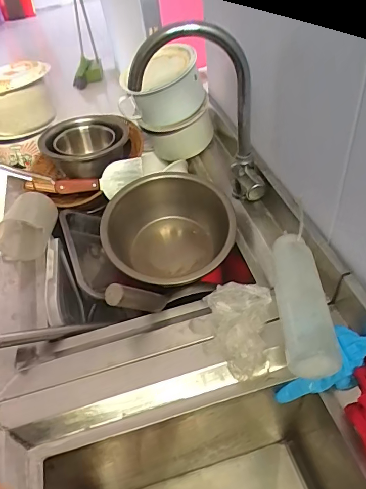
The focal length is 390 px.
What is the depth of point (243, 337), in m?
0.561
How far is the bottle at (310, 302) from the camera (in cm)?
57.0
